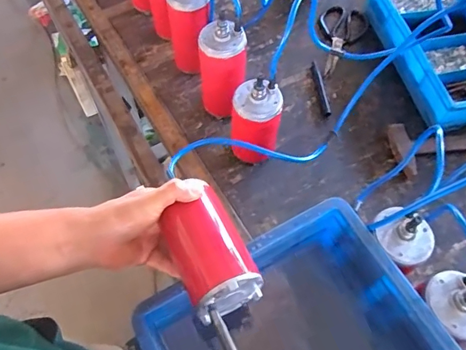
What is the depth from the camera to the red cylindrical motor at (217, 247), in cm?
45.2
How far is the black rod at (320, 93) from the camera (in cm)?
80.9
